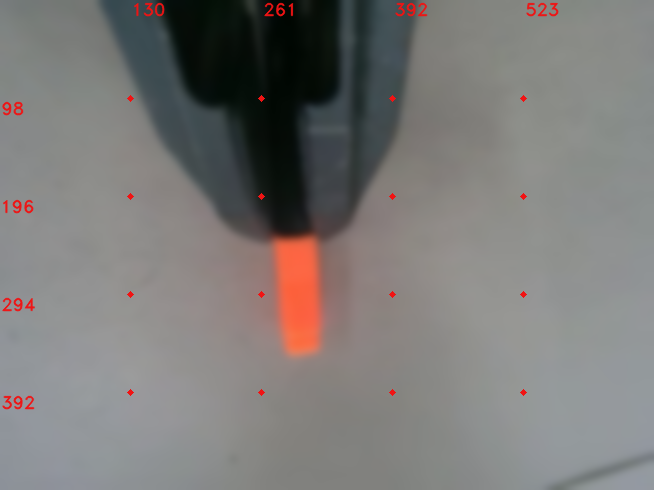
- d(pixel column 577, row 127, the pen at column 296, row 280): 8.3 centimetres.
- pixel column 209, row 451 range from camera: 12.3 centimetres.
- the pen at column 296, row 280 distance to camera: 9.6 centimetres.
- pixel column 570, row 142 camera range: 10.6 centimetres.
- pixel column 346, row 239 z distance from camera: 10.6 centimetres.
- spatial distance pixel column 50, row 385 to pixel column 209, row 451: 4.9 centimetres.
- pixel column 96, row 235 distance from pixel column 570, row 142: 12.4 centimetres.
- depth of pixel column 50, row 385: 11.0 centimetres.
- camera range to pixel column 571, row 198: 11.2 centimetres.
